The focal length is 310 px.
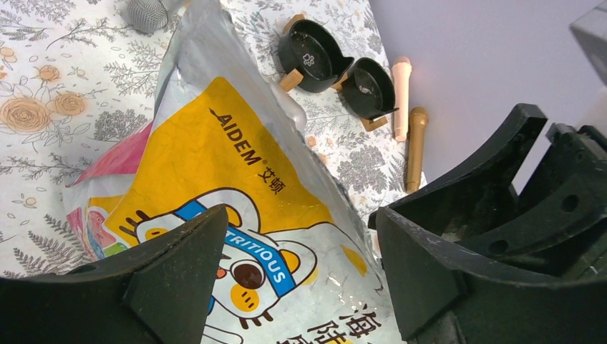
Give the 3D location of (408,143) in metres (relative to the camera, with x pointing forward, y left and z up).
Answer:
(0.753, -0.253, 0.077)

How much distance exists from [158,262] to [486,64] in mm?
777

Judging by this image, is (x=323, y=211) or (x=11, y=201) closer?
(x=323, y=211)

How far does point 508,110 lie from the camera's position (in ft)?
2.13

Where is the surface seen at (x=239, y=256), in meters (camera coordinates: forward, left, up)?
(0.203, 0.043, -0.054)

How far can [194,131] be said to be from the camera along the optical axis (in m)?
0.16

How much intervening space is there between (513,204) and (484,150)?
0.119 feet

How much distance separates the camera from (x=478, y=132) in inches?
27.51

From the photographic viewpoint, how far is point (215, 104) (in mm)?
160

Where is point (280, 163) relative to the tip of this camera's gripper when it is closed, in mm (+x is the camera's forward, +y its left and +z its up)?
(19, 11, 25)

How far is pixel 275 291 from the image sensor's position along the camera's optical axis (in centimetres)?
21.6

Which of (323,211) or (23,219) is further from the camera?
(23,219)

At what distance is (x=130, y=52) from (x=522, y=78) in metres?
0.71

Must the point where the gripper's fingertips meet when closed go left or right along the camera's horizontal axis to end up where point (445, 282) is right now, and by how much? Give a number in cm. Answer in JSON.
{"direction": "right", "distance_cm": 3.8}

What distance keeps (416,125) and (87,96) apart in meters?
0.66

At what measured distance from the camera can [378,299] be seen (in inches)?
7.96

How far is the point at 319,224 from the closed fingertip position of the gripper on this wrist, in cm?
3.8

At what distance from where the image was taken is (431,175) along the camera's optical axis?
795 millimetres

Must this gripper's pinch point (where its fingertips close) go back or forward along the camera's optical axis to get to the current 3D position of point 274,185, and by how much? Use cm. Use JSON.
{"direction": "forward", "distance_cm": 2.4}

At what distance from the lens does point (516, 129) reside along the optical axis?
0.17m

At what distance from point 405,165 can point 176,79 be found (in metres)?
0.64

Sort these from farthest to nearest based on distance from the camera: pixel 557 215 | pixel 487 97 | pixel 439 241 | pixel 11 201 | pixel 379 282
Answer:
pixel 487 97 → pixel 11 201 → pixel 379 282 → pixel 557 215 → pixel 439 241

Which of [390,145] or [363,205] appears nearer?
[363,205]

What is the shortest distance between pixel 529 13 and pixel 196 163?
73.1cm

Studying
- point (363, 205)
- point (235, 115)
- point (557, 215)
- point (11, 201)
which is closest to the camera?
point (557, 215)

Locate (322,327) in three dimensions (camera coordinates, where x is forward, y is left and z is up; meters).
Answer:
(0.221, -0.013, -0.110)

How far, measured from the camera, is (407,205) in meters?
0.21
